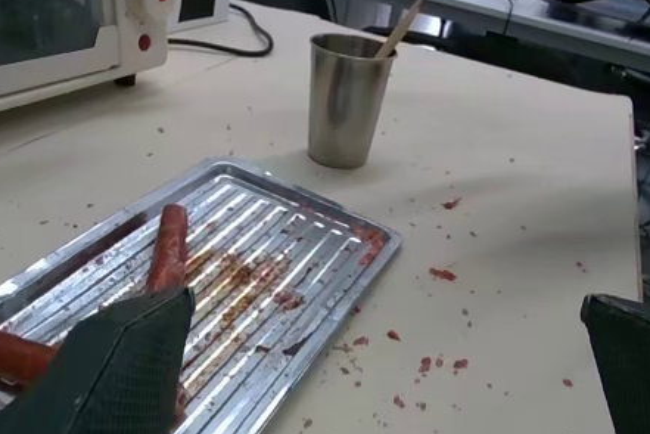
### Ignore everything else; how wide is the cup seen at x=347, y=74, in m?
Approximately 0.052 m.

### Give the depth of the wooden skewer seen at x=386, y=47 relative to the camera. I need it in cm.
Its depth is about 40.9 cm.

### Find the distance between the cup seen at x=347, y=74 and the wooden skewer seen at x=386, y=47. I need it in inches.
Best guess: 1.5 in.

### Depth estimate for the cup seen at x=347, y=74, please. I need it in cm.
It's about 39.6 cm away.

